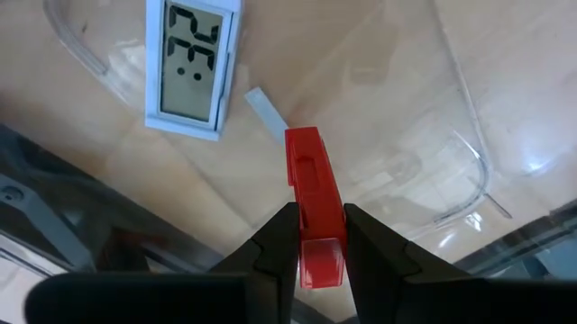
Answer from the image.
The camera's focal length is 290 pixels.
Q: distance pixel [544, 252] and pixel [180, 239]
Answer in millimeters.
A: 264 millimeters
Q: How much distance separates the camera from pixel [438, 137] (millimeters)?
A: 163 millimeters
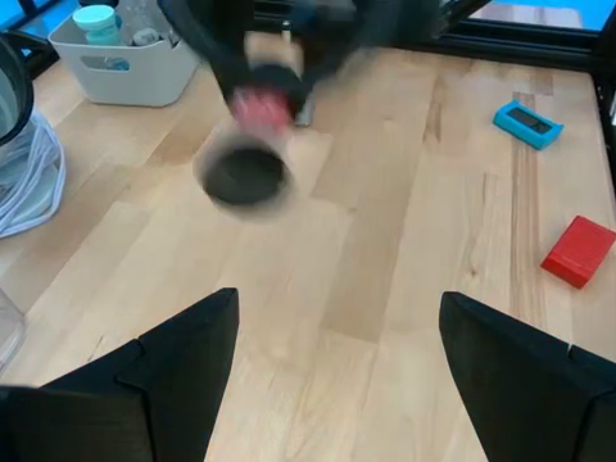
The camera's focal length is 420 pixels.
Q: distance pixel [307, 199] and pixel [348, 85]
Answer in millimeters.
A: 205 millimeters
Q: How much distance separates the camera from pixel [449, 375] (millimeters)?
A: 300 millimeters
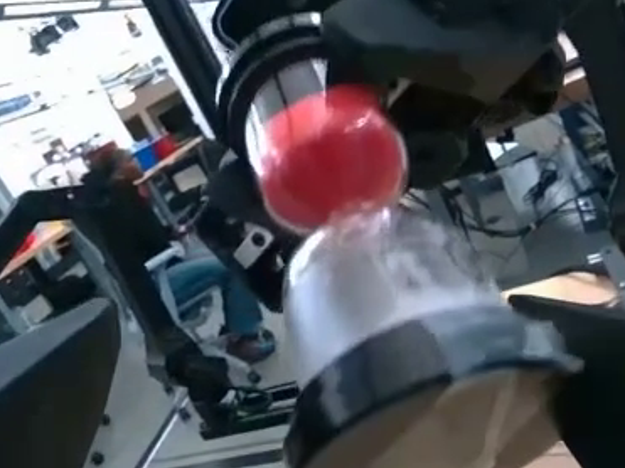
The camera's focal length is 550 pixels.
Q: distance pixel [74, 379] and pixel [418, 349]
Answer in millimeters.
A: 55 millimeters
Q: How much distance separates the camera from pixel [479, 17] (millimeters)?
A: 159 millimeters
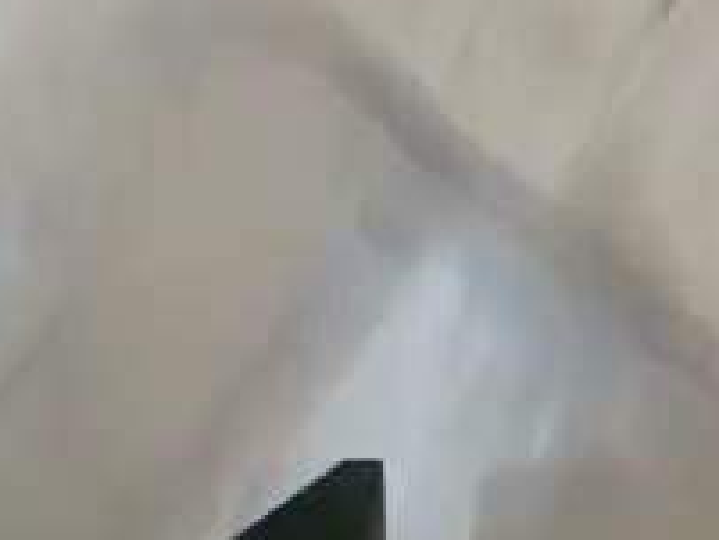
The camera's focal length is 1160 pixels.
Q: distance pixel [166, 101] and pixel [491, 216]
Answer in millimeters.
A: 84 millimeters
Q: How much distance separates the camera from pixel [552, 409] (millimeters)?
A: 247 millimeters
